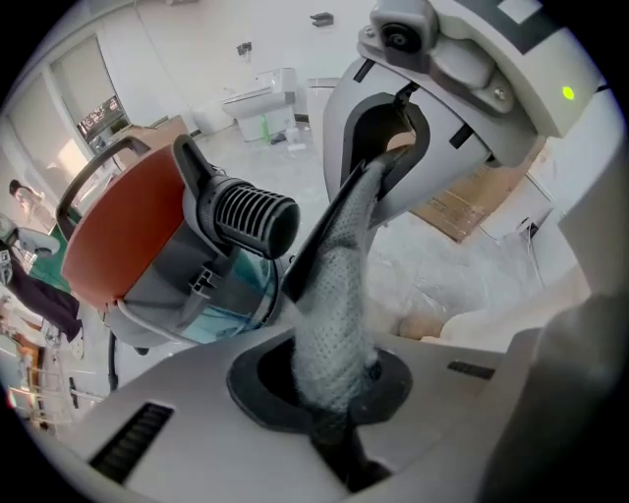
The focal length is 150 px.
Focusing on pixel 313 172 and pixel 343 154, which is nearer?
pixel 343 154

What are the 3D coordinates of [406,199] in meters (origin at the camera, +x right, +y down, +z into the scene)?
(0.055, -0.029, 0.077)

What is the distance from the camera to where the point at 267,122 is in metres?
1.092

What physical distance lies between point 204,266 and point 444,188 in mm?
204

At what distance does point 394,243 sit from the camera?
0.536 meters

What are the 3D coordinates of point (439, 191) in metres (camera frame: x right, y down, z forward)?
(0.069, -0.032, 0.063)

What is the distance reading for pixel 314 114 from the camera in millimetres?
569

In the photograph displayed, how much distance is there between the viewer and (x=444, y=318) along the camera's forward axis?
0.377 meters

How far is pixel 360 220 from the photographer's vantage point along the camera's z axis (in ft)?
0.298

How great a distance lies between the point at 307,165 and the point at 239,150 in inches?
28.36

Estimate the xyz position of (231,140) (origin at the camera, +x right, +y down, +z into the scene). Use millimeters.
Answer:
(-873, -1157, 1252)

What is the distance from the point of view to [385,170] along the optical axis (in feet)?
0.272

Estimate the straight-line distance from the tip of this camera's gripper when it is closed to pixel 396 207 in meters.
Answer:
0.094

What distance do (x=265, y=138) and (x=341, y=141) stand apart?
1.424 metres

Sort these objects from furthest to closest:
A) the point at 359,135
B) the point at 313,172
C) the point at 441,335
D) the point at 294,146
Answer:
the point at 294,146, the point at 313,172, the point at 441,335, the point at 359,135

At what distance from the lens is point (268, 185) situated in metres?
0.755

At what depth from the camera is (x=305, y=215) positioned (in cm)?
62.6

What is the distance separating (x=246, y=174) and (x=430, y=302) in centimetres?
113.6

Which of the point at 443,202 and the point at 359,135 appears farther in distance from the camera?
the point at 443,202

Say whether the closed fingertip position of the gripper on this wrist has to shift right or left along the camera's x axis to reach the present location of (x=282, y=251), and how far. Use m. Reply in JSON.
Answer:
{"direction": "left", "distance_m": 0.031}

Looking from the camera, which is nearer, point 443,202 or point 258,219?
point 258,219

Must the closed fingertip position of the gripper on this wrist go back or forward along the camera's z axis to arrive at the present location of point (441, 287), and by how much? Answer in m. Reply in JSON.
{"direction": "forward", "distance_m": 0.322}

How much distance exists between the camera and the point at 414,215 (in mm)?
608

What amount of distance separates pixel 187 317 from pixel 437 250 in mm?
756

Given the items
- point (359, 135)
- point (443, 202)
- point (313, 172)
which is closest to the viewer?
point (359, 135)

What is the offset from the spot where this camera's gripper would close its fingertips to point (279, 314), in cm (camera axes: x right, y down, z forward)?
(-10.3, 13.1, 28.2)
